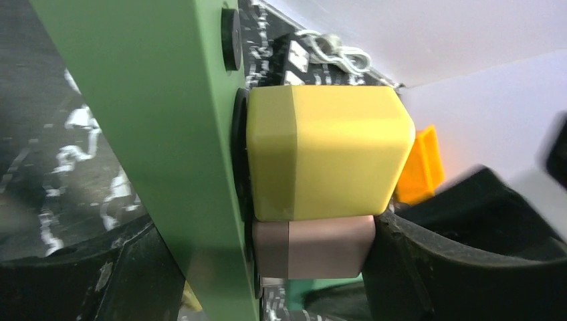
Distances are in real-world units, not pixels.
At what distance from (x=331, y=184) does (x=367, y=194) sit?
0.014 metres

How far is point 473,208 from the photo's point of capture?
16.7 cm

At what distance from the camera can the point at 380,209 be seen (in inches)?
3.90

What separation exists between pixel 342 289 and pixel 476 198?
0.315ft

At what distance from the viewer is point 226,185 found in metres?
0.078

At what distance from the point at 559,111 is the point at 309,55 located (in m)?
0.572

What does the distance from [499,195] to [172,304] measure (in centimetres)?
18.0

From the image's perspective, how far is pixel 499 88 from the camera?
668mm

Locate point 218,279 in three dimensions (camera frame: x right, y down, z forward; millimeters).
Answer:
(-23, 45, 112)

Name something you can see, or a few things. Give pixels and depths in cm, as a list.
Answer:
- pink plug (314, 246): 10.3 cm
- yellow plug (327, 150): 7.7 cm
- strip (167, 134): 6.7 cm

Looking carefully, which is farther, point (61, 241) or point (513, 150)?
point (513, 150)

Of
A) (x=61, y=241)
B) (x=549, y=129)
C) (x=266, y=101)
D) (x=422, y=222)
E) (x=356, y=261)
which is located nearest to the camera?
(x=266, y=101)

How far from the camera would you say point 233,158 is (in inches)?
3.21

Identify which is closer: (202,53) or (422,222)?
(202,53)

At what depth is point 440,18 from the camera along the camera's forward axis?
49.8 cm

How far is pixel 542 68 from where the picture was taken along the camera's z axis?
0.621 metres

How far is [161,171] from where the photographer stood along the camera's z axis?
7.5 cm

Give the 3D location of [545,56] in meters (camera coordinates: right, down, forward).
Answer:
(0.581, -0.232, 0.620)
